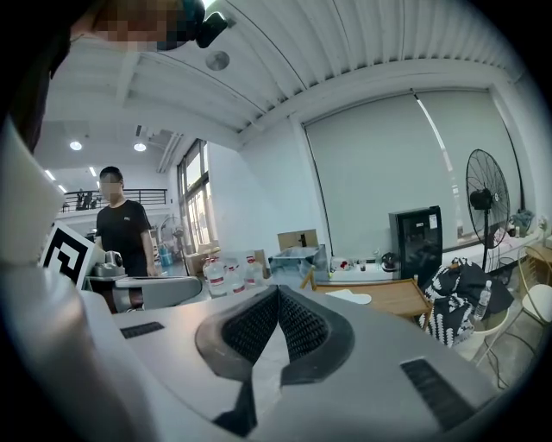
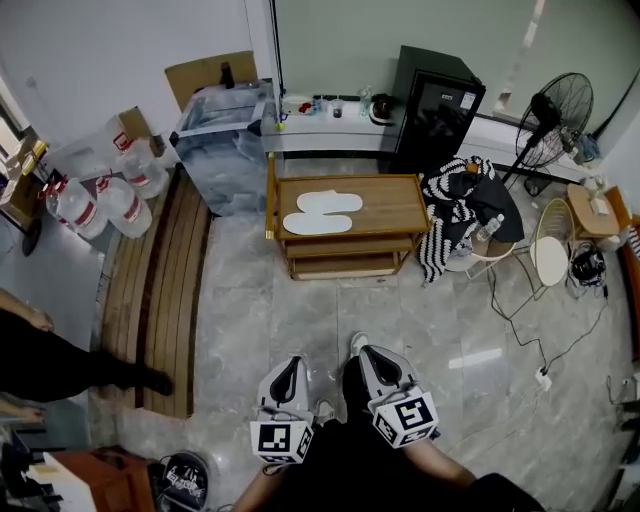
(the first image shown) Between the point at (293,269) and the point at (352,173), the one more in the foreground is the point at (293,269).
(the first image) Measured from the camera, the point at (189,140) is 4.1 m away.
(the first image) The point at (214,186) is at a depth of 2.9 m.
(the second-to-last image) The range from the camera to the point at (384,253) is 1.4 m.
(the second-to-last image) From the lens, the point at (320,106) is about 1.4 m away.
